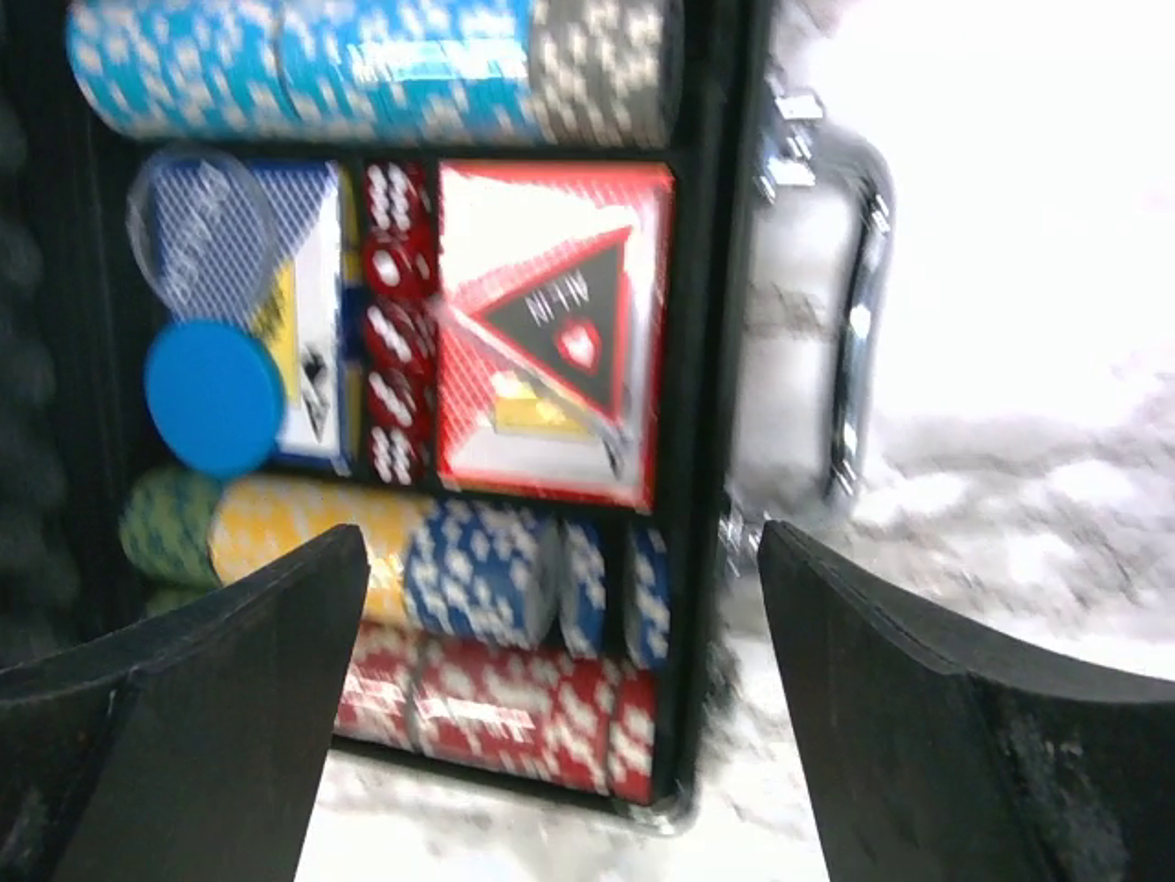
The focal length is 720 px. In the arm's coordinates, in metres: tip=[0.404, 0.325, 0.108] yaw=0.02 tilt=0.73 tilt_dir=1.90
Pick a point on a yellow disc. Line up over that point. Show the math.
Yellow disc: at (267, 515)
Going straight down, the gripper lands at: (626, 477)
Offset right in the picture ≈ -0.112 m
Offset up in the picture ≈ -0.015 m
Picture right, in the arm's axes = (cos(yaw), sin(yaw)) = (cos(0.02), sin(0.02)) = (1.000, 0.020)
Picture up, in the arm's axes = (-sin(yaw), cos(yaw)) = (-0.020, 1.000)
Move = offset right × picture right + offset up × picture up = -0.112 × (1.000, 0.020) + (-0.015) × (-0.020, 1.000) = (-0.112, -0.017) m
New position = tip + move = (0.404, 0.325) + (-0.112, -0.017) = (0.292, 0.308) m
Length of the move = √((-0.112)² + (-0.017)²) = 0.113 m
Lined up already (within 0.02 m)? 0.113 ≥ 0.02, so no
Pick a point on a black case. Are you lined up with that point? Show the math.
Black case: at (100, 316)
Going straight down, the gripper lands at: (626, 477)
Offset right in the picture ≈ -0.166 m
Offset up in the picture ≈ 0.046 m
Picture right, in the arm's axes = (cos(yaw), sin(yaw)) = (cos(0.02), sin(0.02)) = (1.000, 0.020)
Picture up, in the arm's axes = (-sin(yaw), cos(yaw)) = (-0.020, 1.000)
Move = offset right × picture right + offset up × picture up = -0.166 × (1.000, 0.020) + 0.046 × (-0.020, 1.000) = (-0.167, 0.043) m
New position = tip + move = (0.404, 0.325) + (-0.167, 0.043) = (0.237, 0.368) m
Length of the move = √((-0.167)² + 0.043²) = 0.172 m
Lined up (within 0.02 m)? 0.172 ≥ 0.02, so no
